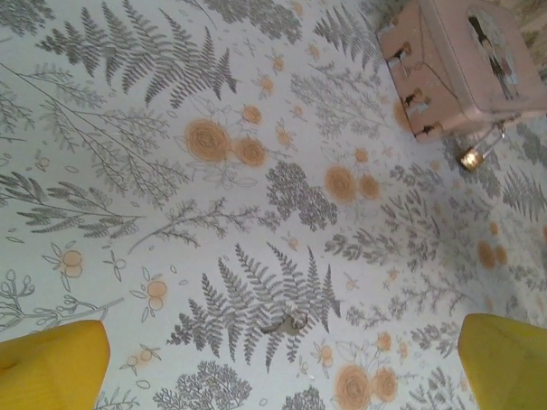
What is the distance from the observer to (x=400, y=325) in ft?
1.175

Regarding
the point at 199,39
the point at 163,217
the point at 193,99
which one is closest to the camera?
the point at 163,217

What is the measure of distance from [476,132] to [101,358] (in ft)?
1.980

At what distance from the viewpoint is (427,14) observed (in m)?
0.422

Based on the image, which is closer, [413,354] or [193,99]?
[193,99]

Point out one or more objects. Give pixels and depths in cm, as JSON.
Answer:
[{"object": "pale floral tablecloth", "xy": [165, 215], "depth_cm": 26.6}, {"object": "small dull metal key", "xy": [287, 325], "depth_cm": 29.3}, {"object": "pink rectangular tin", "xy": [463, 52], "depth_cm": 41.8}, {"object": "table", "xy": [119, 170], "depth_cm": 25.8}, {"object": "tiny brass-coloured padlock", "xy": [473, 158], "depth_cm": 49.4}]

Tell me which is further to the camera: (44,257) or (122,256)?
(122,256)

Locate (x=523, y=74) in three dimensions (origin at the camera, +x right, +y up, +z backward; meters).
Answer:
(0.363, 0.190, -0.504)

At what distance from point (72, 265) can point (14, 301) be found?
0.035 meters

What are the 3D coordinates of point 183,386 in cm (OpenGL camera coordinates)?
(-6.2, -12.5, -23.9)

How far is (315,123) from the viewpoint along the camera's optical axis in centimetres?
37.6

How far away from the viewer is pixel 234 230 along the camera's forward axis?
0.292m

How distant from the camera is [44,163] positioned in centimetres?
23.4

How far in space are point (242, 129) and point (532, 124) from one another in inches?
26.19

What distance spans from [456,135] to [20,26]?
508 millimetres

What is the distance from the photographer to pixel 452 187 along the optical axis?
480 millimetres

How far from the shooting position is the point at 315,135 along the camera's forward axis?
370 millimetres

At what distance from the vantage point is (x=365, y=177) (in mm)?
393
